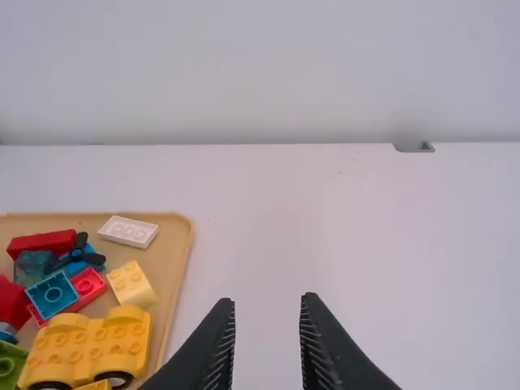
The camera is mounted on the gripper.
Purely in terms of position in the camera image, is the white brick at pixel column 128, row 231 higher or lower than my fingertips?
higher
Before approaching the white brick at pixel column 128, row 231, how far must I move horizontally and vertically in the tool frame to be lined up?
16.9 centimetres to the left, 13.3 centimetres down
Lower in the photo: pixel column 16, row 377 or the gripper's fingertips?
pixel column 16, row 377
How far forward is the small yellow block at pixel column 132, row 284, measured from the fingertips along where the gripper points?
17.4 centimetres
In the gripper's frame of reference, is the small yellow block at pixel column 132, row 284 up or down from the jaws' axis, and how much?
14.3 centimetres down
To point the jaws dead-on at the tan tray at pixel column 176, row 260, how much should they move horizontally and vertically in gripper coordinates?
10.3 centimetres to the left, 15.0 centimetres down
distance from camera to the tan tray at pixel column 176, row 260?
36.1 centimetres
